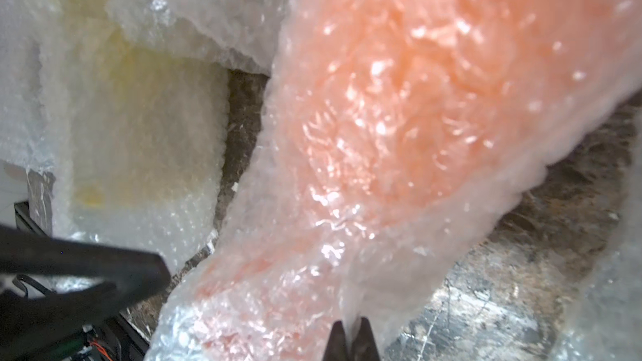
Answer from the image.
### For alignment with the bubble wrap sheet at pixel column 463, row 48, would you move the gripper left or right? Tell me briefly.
Right!

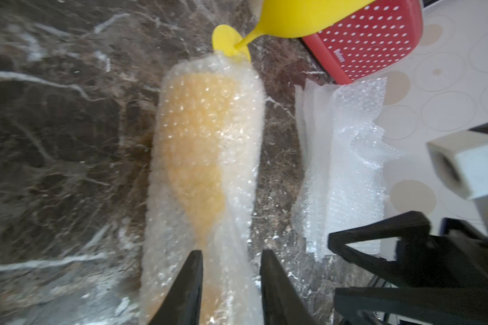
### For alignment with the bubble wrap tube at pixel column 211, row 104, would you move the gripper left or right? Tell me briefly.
Left!

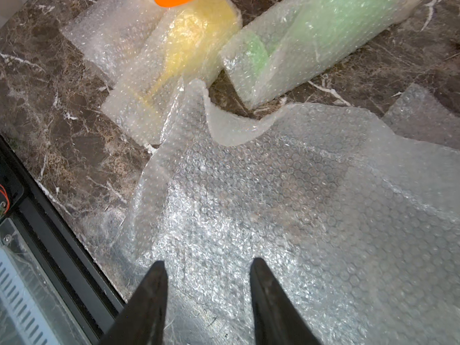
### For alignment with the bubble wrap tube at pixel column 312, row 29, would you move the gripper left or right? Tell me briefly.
Right!

